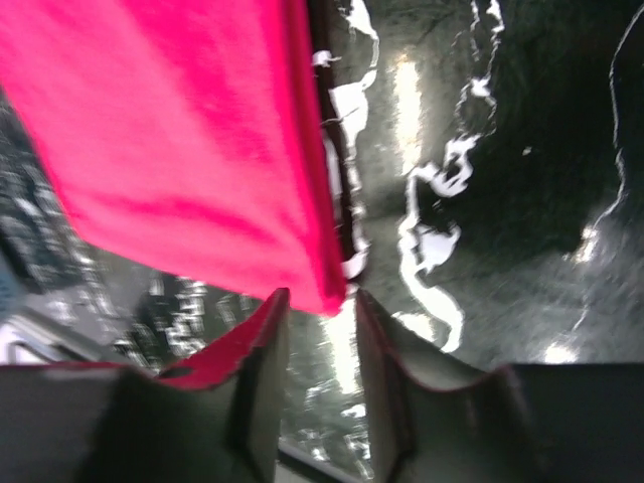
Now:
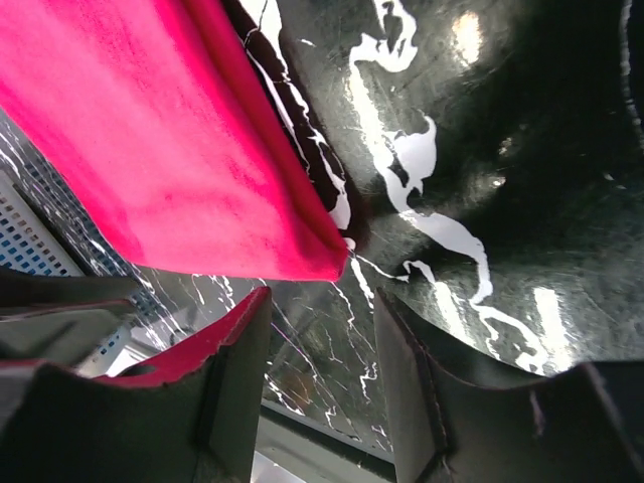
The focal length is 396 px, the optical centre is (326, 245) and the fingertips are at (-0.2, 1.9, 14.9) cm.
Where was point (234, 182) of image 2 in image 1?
[276, 225]
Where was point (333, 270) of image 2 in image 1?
[336, 308]
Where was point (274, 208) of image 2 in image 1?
[308, 255]
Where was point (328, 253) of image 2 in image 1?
[337, 295]
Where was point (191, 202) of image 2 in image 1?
[210, 220]
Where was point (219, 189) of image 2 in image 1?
[253, 221]
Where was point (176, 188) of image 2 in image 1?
[197, 204]
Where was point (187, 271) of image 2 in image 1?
[172, 271]
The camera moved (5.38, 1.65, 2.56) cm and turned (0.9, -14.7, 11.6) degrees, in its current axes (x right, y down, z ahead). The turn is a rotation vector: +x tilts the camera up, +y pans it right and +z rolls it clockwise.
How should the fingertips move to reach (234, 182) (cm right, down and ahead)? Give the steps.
Same point in image 1: (276, 225)
Lens distortion: small
With the camera's turn undone = (276, 225) rotated by (-0.9, 14.7, -11.6) degrees = (375, 231)
Parallax in x = 375 - 234 = 141 px
Pixels from centre = 375 - 326 = 49 px
Depth = (focal length * move right - pixels from centre * move ahead) / parallax = (396 * 5.38 - 49 * 2.56) / 141 = (2130.48 - 125.44) / 141 = 2005.04 / 141 = 14.2 cm
Right of the camera = (x - centre x) * depth / focal length = (234 - 326) * 14.2 / 396 = -3.3 cm
Down from the camera = (y - centre y) * depth / focal length = (182 - 245) * 14.2 / 396 = -2.3 cm
Offset = (right, down, depth) - fingertips = (-3.3, -2.3, 14.2) - (-0.2, 1.9, 14.9) = (-3.1, -4.2, -0.7) cm
Between the fingers? no
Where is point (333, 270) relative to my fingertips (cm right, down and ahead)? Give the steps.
Same point in image 1: (336, 308)
Lens distortion: small
With the camera's turn undone = (336, 308) rotated by (-0.9, 14.7, -11.6) degrees = (454, 303)
Parallax in x = 454 - 333 = 121 px
Pixels from centre = 454 - 326 = 128 px
Depth = (focal length * move right - pixels from centre * move ahead) / parallax = (396 * 5.38 - 128 * 2.56) / 121 = (2130.48 - 327.68) / 121 = 1802.8 / 121 = 14.9 cm
Right of the camera = (x - centre x) * depth / focal length = (333 - 326) * 14.9 / 396 = 0.3 cm
Down from the camera = (y - centre y) * depth / focal length = (270 - 245) * 14.9 / 396 = 0.9 cm
Offset = (right, down, depth) - fingertips = (0.3, 0.9, 14.9) - (-0.2, 1.9, 14.9) = (0.5, -1.0, 0.0) cm
Between the fingers? maybe
